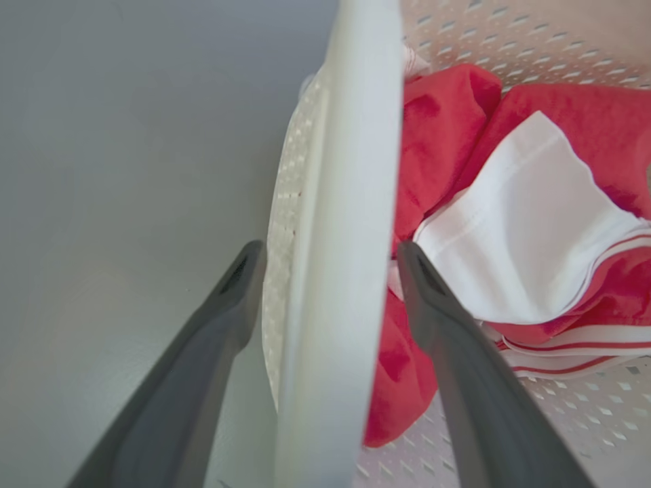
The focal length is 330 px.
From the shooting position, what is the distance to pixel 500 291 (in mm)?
142

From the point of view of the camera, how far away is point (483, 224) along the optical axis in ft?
0.445

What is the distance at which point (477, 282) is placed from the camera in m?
0.140

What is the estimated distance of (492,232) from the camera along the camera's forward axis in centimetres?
13.6

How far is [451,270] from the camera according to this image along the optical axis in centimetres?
13.8
